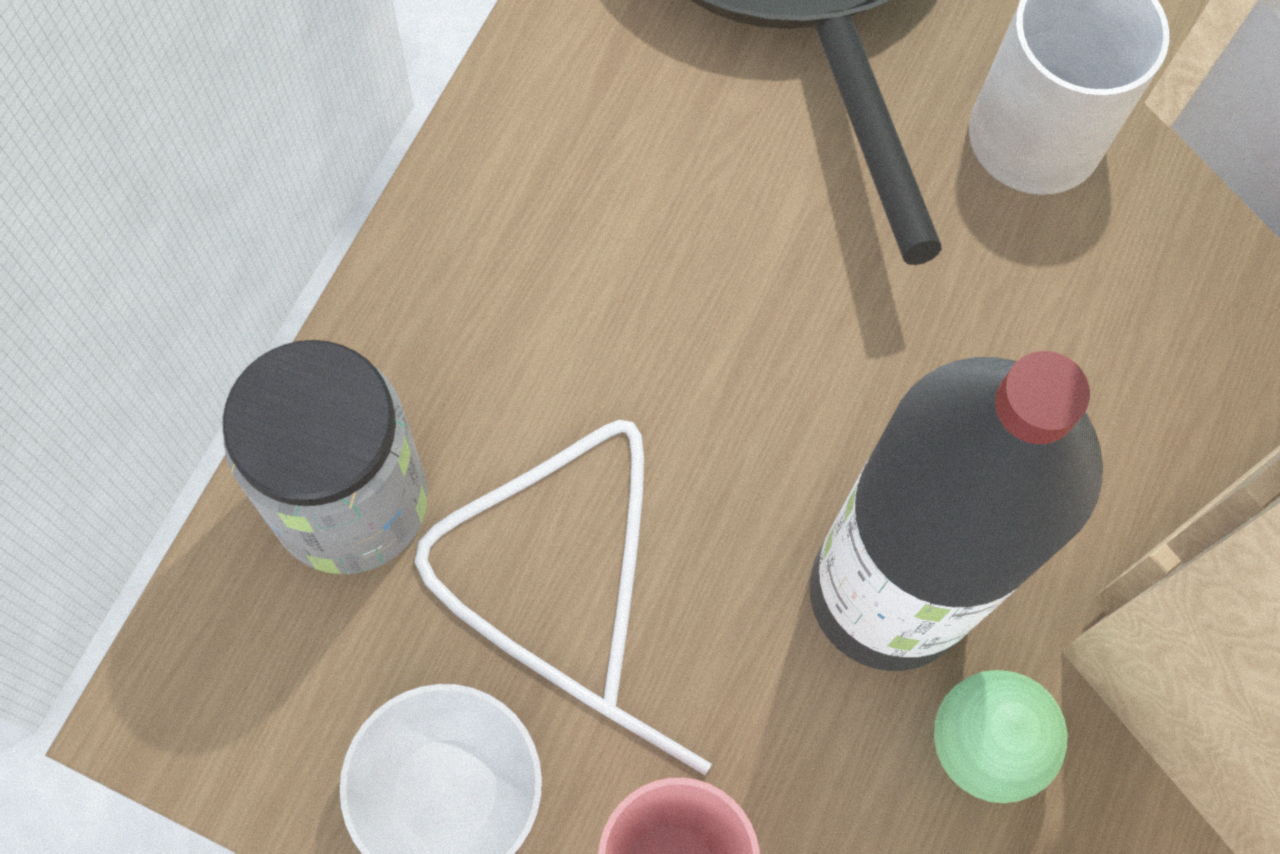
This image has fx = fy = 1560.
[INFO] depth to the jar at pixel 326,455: 28.4 inches
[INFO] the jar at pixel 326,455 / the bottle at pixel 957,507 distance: 11.5 inches
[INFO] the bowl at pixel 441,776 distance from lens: 31.7 inches
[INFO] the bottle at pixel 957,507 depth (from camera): 23.7 inches
